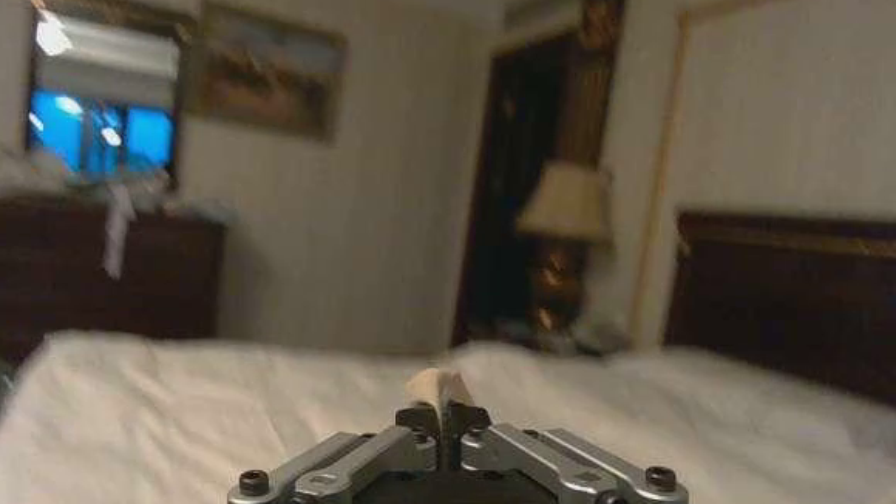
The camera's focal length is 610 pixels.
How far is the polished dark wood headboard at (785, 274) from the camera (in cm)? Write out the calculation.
Actual size ≈ 49.9 cm
Opposite edges: (780, 370), (788, 217)
Apparent size = √((788 − 780)² + (370 − 217)²) = 153 px
Distance from the camera = focal length × actual size ÷ apparent size = 610 × 49.9 ÷ 153 = 198.9 cm
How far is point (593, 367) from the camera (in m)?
1.814
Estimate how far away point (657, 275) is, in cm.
254.1
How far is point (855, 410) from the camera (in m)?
1.607
